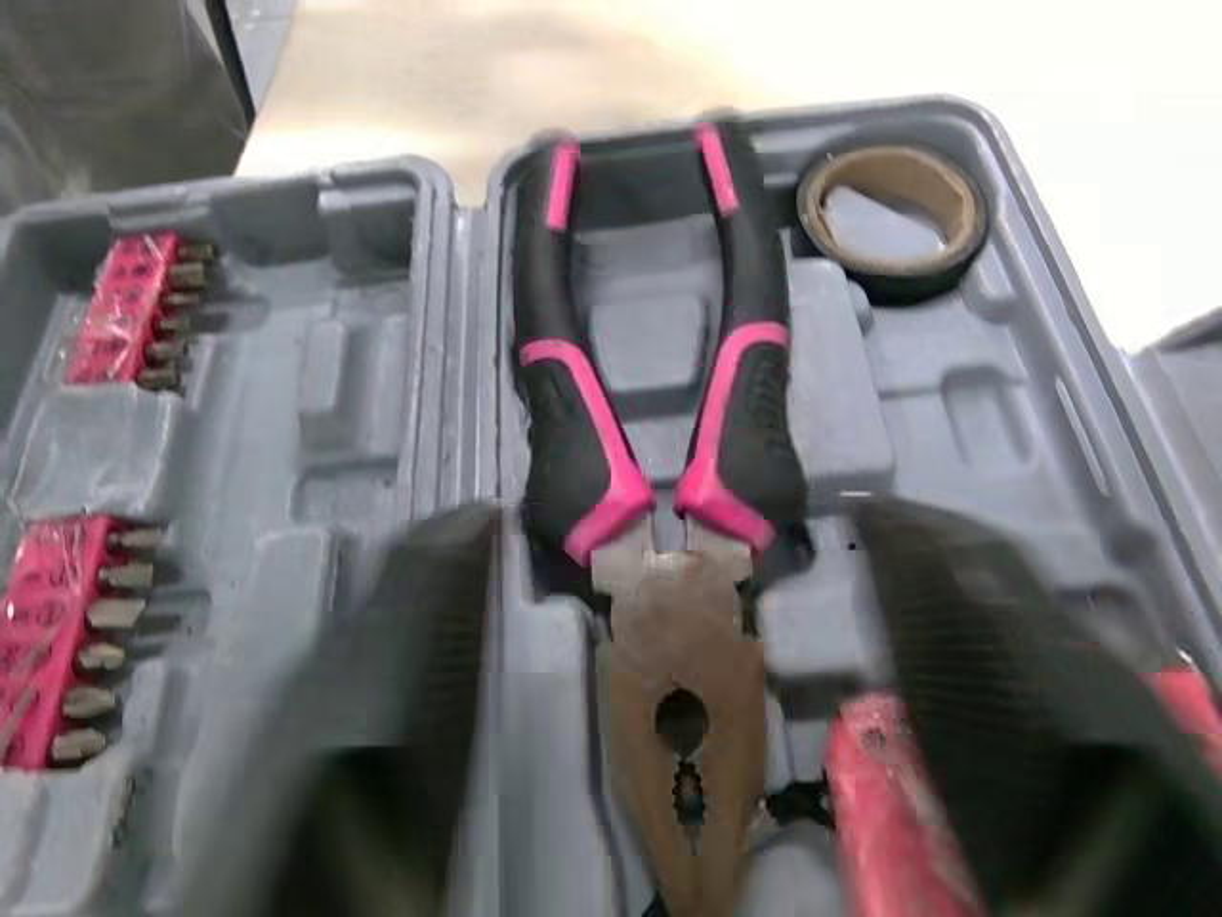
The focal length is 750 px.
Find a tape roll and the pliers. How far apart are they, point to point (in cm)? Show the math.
Tape roll: at (909, 176), depth ≈ 17.5 cm
Pliers: at (680, 667), depth ≈ 12.0 cm
Offset across the image ≈ 11.7 cm
Depth offset = 17.5 - 12.0 = 5.5 cm
Straight-line distance = √(offset across the image² + depth offset²) = √(11.7² + 5.5²) = 12.9 cm
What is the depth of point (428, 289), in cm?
16.5
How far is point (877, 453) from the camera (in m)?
0.142
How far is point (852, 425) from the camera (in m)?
0.145
